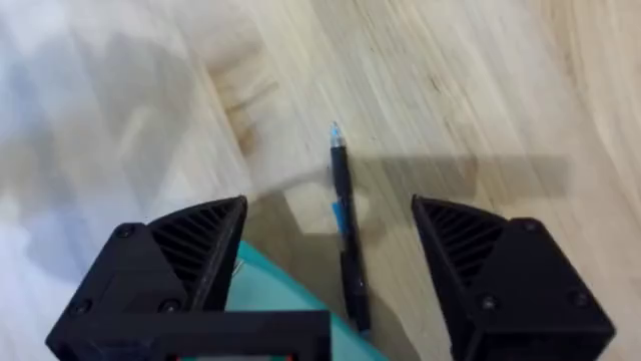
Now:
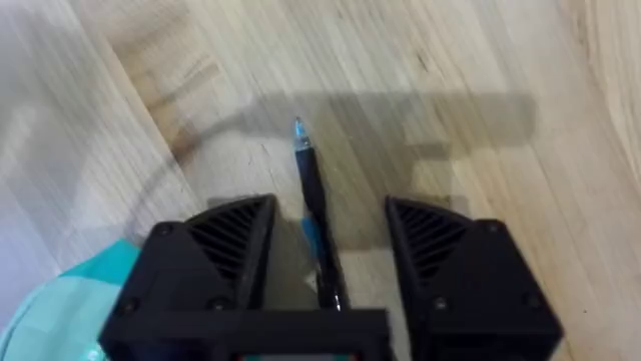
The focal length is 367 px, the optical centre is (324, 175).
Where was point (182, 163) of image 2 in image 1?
[246, 156]
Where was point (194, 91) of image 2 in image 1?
[260, 102]
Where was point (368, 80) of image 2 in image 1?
[391, 98]
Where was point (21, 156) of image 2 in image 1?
[134, 144]
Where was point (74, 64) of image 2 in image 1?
[179, 80]
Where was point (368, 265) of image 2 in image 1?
[384, 247]
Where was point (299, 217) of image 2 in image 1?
[331, 202]
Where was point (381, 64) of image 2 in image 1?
[402, 86]
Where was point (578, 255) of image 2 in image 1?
[573, 254]
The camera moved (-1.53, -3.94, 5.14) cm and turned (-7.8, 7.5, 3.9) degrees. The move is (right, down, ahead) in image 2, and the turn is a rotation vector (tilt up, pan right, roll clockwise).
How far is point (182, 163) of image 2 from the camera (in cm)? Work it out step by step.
In image 1: (246, 156)
Lens distortion: small
Corrected for the turn = (246, 156) rotated by (7.8, -7.5, -3.9) degrees = (189, 111)
Parallax in y = 111 − 163 = -52 px
Pixels from centre = 111 − 175 = -64 px
Depth = (focal length × move down − pixels from centre × move ahead) ÷ parallax = (367 × (-3.94) − (-64) × 5.14) ÷ (-52) = (-1445.98 − (-328.96)) ÷ (-52) = -1117.02 ÷ (-52) = 21.5 cm
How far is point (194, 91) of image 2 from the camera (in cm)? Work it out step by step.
In image 1: (260, 102)
Lens distortion: small
Corrected for the turn = (260, 102) rotated by (7.8, -7.5, -3.9) degrees = (199, 51)
Parallax in y = 51 − 91 = -40 px
Pixels from centre = 51 − 175 = -124 px
Depth = (focal length × move down − pixels from centre × move ahead) ÷ parallax = (367 × (-3.94) − (-124) × 5.14) ÷ (-40) = (-1445.98 − (-637.36)) ÷ (-40) = -808.62 ÷ (-40) = 20.2 cm
